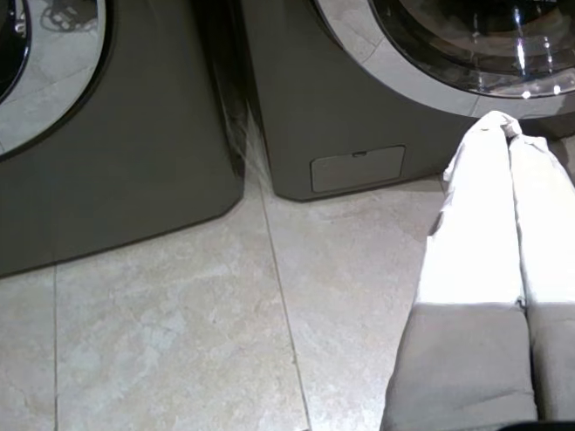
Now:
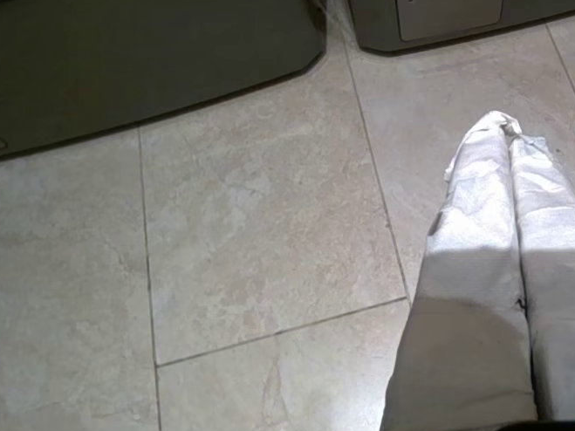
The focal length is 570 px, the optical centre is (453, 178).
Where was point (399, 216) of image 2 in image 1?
[304, 353]
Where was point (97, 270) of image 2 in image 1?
[0, 413]
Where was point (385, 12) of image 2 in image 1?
[300, 172]
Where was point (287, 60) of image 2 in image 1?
[208, 208]
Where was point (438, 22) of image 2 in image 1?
[346, 178]
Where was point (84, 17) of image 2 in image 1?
[25, 187]
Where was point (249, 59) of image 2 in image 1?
[173, 209]
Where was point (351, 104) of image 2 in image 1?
[264, 246]
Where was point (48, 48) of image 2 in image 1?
out of view
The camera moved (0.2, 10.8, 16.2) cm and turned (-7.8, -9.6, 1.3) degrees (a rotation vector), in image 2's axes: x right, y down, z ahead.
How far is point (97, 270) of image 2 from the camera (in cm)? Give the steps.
In image 1: (0, 413)
Lens distortion: small
Without the rotation = (0, 413) rotated by (7.8, 9.6, -1.3) degrees = (157, 315)
Disparity in x = 157 - 97 = 60 px
Pixels from centre = 157 - 453 = -296 px
Depth = (focal length * move right - pixels from centre * move ahead) / disparity = (570 * 0.2 - (-296) * 16.2) / 60 = (114 - (-4795.2)) / 60 = 4909.2 / 60 = 81.8 cm
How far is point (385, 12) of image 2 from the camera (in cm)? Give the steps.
In image 1: (300, 172)
Lens distortion: small
Without the rotation = (300, 172) rotated by (7.8, 9.6, -1.3) degrees = (397, 97)
Disparity in y = 97 - 12 = 85 px
Pixels from centre = 97 - 178 = -81 px
Depth = (focal length * move down - pixels from centre * move ahead) / disparity = (570 * 10.8 - (-81) * 16.2) / 85 = (6156 - (-1312.2)) / 85 = 7468.2 / 85 = 87.9 cm
